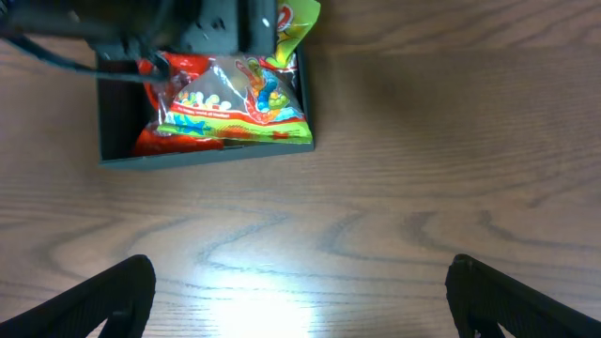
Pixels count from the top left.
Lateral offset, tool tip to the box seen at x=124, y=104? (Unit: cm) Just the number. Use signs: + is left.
18.4
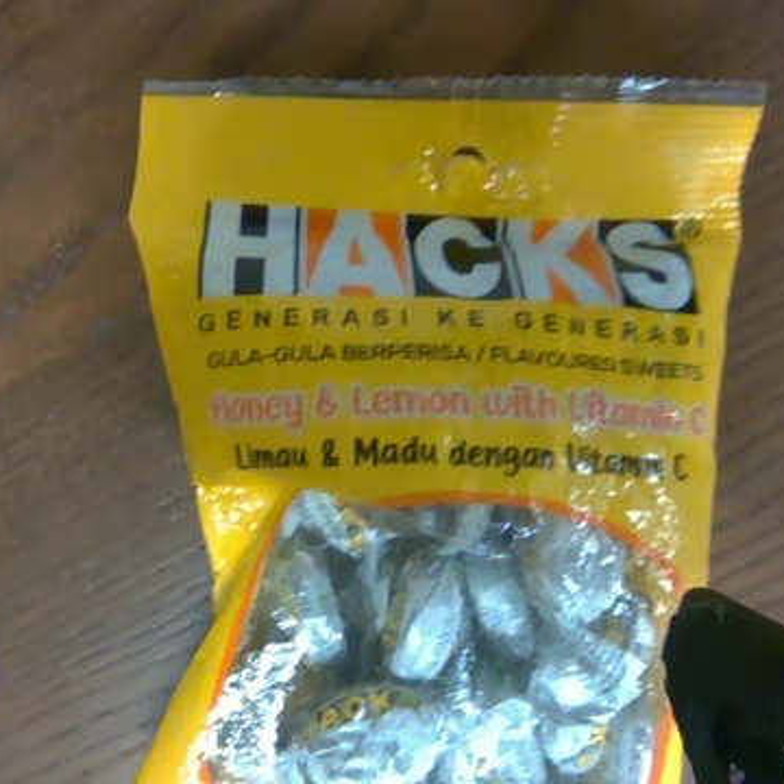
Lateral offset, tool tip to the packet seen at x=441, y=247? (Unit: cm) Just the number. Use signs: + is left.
-2.0
